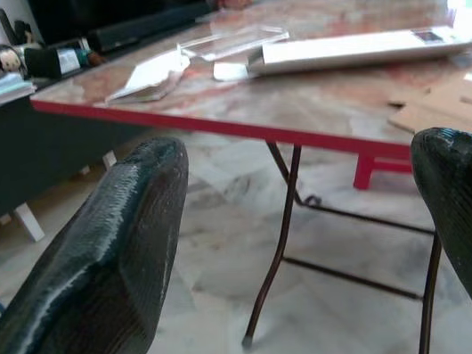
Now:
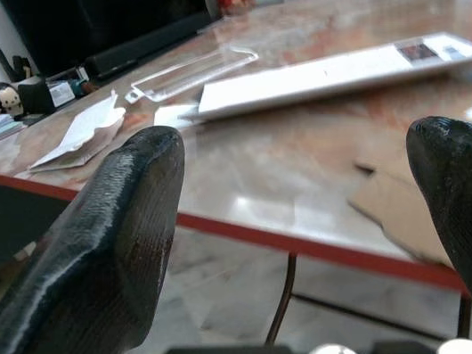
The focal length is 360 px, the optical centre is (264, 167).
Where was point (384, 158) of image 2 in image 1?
[411, 97]
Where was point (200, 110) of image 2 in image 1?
[266, 61]
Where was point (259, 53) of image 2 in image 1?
[289, 34]
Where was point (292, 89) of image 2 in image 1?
[334, 54]
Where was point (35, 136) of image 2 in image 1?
[92, 81]
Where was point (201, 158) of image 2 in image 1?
[264, 97]
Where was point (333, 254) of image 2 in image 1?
[382, 148]
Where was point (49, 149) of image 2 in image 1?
[117, 88]
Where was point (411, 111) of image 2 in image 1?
[423, 77]
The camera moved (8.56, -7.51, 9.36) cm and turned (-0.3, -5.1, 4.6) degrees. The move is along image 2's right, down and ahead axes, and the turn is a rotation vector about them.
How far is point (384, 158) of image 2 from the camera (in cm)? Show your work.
Same point in image 1: (411, 97)
Lens distortion: small
Corrected for the turn = (411, 97) rotated by (0.3, 5.1, -4.6) degrees = (444, 79)
Parallax in y = 79 - 158 = -79 px
Pixels from centre = 79 - 167 = -88 px
Depth = (focal length * move down - pixels from centre * move ahead) / parallax = (360 * (-7.51) - (-88) * 9.36) / (-79) = (-2703.6 - (-823.68)) / (-79) = -1879.92 / (-79) = 23.8 cm
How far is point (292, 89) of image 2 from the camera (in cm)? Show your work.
Same point in image 1: (334, 54)
Lens distortion: small
Corrected for the turn = (334, 54) rotated by (0.3, 5.1, -4.6) degrees = (358, 43)
Parallax in x = 358 - 292 = 66 px
Pixels from centre = 358 - 264 = 94 px
Depth = (focal length * move right - pixels from centre * move ahead) / parallax = (360 * 8.56 - 94 * 9.36) / 66 = (3081.6 - 879.84) / 66 = 2201.76 / 66 = 33.4 cm
